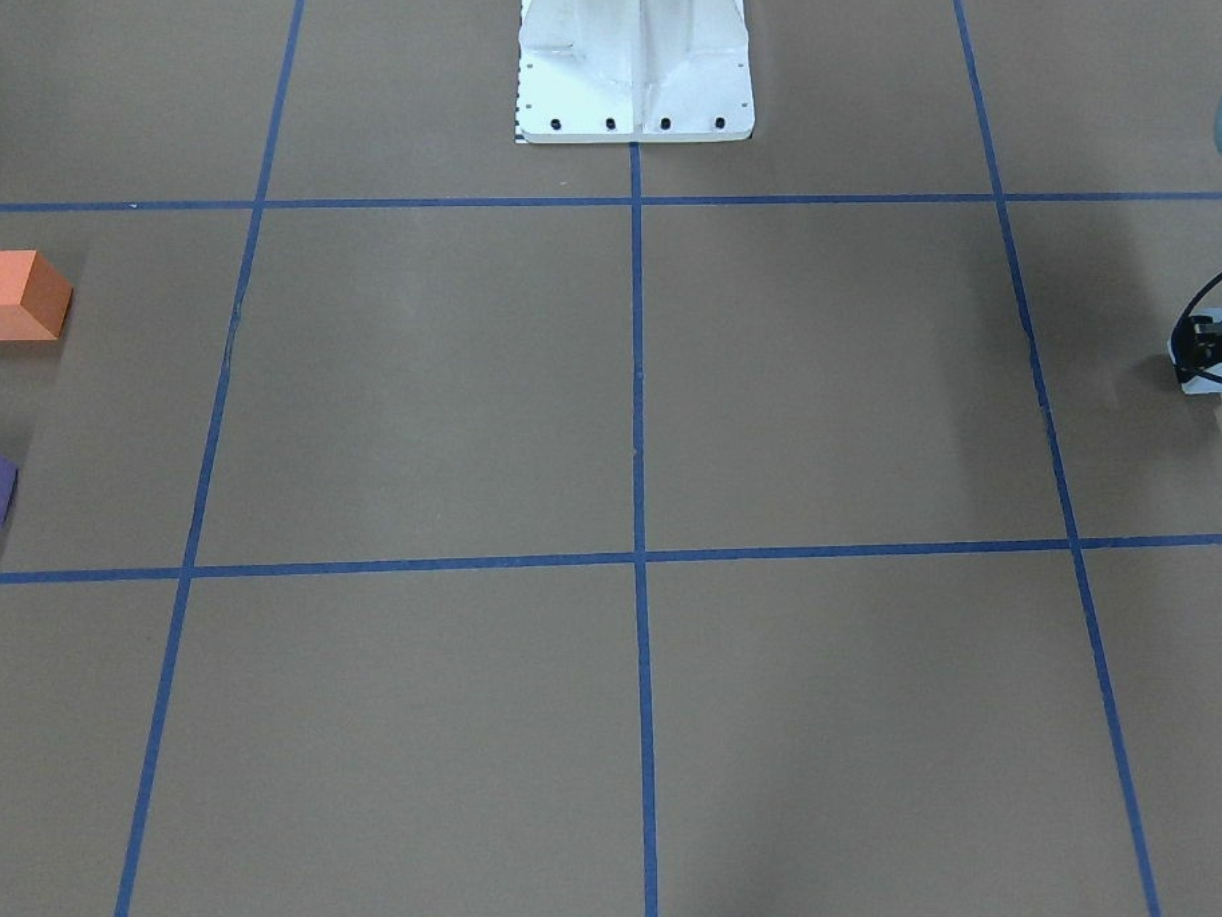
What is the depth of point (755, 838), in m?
0.75
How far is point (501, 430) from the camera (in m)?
0.88
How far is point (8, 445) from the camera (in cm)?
84.7
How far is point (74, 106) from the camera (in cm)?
101.2
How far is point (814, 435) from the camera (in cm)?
89.2
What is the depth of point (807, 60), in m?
1.09
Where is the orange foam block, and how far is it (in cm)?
(7, 295), 84.3 cm
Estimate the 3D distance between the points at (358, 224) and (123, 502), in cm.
35.2
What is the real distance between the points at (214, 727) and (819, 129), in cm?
85.2
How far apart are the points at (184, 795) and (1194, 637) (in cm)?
86.5
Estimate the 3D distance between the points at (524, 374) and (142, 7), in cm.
67.1
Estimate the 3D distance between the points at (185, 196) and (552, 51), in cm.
42.5
